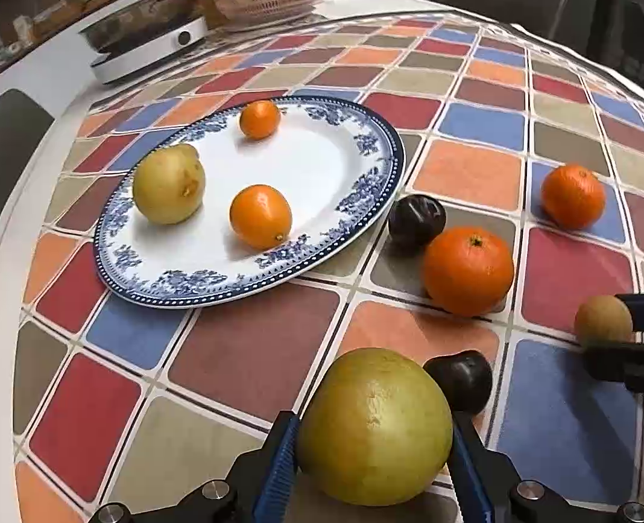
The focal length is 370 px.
Compute the depth of the dark plum located at (460, 379) in camera coordinates. In centimeters, please.
11.7
Compute the depth of the big yellow-green pomelo located at (375, 426) in camera coordinates. In centimeters, please.
8.4
Compute the depth of the surface at (394, 161) in camera coordinates. In centimeters, please.
21.8
Compute the depth of the surface at (226, 235) in camera coordinates. In centimeters, please.
21.2
Compute the depth of the surface at (154, 184) in camera coordinates. In centimeters, please.
20.1
Compute the depth of the surface at (431, 301) in camera coordinates. In centimeters, please.
16.5
What depth does the camera see the surface at (562, 439) at, in centimeters?
11.2
Of the two, the surface at (635, 95) and the surface at (167, 413), which is closest to the camera?
surface at (167, 413)
